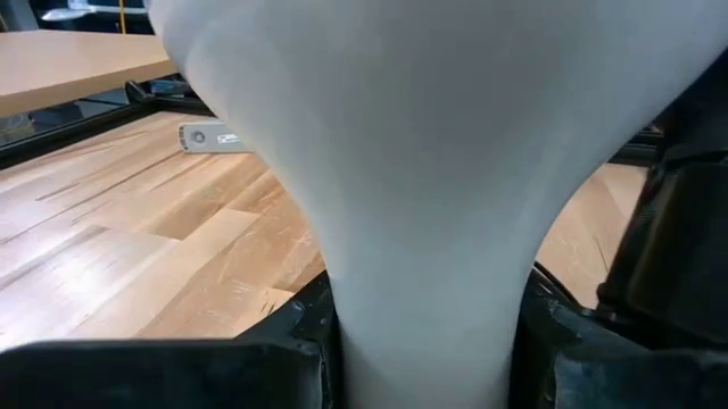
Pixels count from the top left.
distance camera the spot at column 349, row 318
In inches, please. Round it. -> 3 inches from the camera.
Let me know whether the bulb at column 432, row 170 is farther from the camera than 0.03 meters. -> yes
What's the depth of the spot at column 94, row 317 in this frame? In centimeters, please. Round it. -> I'd estimate 23 centimeters.
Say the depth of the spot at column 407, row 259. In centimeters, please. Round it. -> About 6 centimeters.
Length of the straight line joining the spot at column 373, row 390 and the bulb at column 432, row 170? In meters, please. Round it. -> Somewhere around 0.05 meters.
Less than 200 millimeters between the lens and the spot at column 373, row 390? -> yes
